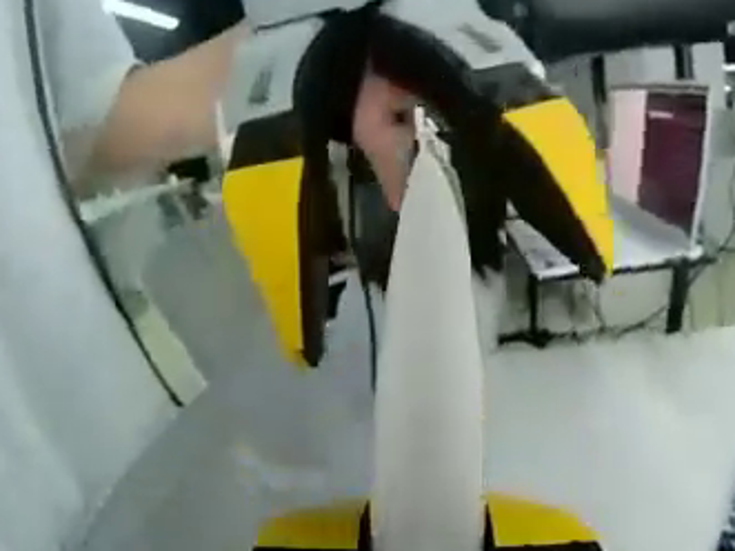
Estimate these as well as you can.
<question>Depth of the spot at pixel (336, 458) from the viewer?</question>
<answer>I'd say 0.469 m.</answer>
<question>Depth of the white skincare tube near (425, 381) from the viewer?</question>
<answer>I'd say 0.075 m.</answer>
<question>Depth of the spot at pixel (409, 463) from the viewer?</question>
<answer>I'd say 0.074 m.</answer>
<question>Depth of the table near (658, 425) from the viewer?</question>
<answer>I'd say 0.429 m.</answer>
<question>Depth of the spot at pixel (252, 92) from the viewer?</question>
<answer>I'd say 0.137 m.</answer>
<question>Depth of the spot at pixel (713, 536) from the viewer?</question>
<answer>I'd say 0.272 m.</answer>
